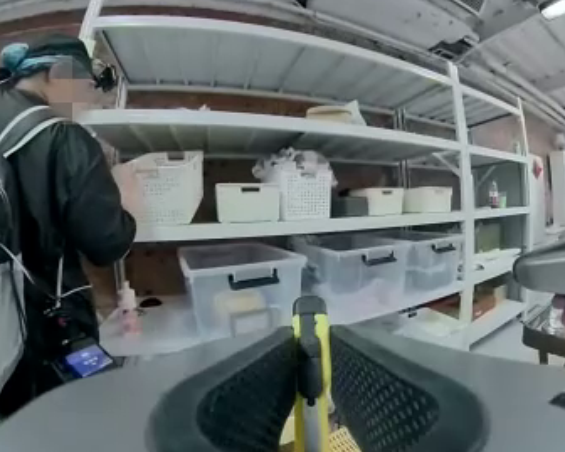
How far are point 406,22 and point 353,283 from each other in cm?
207.5

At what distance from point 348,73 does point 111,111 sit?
1.215 metres

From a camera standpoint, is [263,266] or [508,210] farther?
[508,210]

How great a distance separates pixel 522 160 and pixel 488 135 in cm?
88.7

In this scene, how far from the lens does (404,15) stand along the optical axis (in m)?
1.463

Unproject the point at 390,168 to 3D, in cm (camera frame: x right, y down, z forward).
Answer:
(86.0, -45.4, 186.6)

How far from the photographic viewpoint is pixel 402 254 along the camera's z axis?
1094 millimetres

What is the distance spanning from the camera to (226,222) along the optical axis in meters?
0.926

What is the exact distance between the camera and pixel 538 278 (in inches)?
5.56

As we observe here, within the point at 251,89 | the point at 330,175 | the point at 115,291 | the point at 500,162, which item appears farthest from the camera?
the point at 500,162

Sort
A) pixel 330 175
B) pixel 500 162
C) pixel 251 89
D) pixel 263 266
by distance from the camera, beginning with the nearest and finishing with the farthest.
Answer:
pixel 263 266, pixel 330 175, pixel 251 89, pixel 500 162

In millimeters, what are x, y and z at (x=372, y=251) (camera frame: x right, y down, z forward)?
(382, 112, 1037)

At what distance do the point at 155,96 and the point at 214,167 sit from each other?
59.5 centimetres

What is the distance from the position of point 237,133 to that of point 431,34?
202.1 cm

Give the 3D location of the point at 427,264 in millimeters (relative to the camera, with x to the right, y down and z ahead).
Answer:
(756, 214, 1195)

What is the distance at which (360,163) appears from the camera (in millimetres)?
1782

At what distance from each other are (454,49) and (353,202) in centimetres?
229.1

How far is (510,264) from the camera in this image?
149.0 cm

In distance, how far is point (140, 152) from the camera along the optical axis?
1.356m

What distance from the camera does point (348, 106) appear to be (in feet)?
3.848

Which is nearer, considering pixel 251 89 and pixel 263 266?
pixel 263 266

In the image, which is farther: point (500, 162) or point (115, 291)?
point (500, 162)

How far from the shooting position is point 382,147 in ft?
4.246
